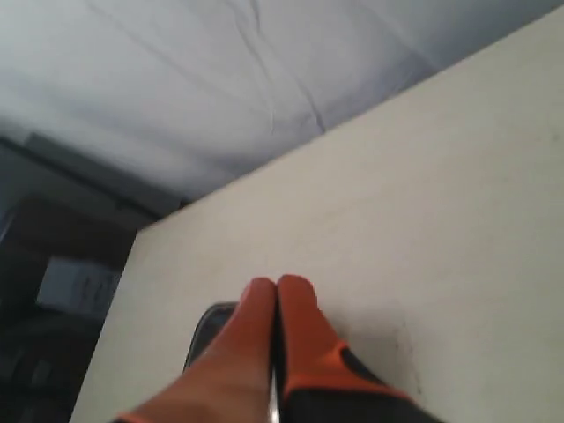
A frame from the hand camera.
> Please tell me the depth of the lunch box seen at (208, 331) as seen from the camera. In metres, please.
0.539 metres
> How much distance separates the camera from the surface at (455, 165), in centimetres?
48.9 centimetres
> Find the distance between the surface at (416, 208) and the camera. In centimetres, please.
49.9 centimetres
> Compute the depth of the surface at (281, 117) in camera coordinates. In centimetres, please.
75.4 centimetres
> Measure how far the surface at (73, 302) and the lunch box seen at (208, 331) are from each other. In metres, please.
1.355 metres
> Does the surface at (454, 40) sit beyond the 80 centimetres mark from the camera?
No
